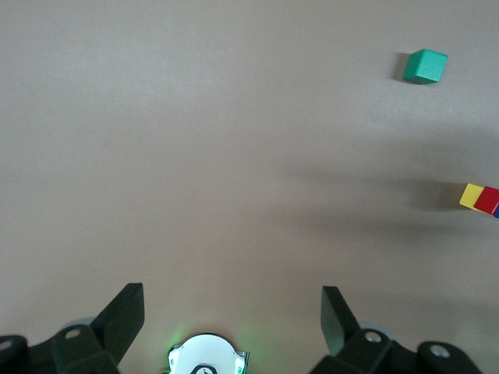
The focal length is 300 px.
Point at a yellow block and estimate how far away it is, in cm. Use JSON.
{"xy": [472, 192], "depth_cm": 65.5}
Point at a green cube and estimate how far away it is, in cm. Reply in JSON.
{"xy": [426, 64], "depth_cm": 55.9}
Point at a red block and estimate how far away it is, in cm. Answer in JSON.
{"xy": [487, 202], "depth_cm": 61.2}
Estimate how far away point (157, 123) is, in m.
0.62
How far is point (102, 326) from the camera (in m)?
0.12
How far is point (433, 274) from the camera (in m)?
0.72
